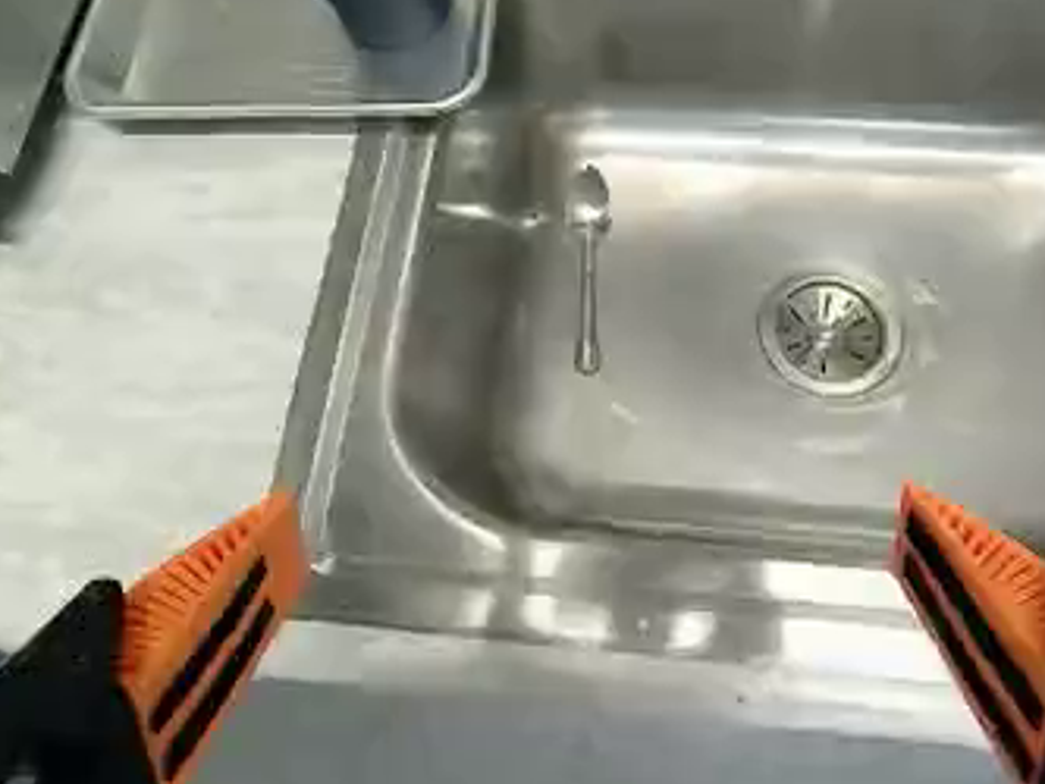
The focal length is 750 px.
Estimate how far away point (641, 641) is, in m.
0.322
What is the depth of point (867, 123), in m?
0.609
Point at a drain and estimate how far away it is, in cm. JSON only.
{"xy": [830, 337], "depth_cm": 57.9}
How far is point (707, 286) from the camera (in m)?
0.600
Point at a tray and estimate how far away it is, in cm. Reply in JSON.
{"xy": [208, 23], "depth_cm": 44.7}
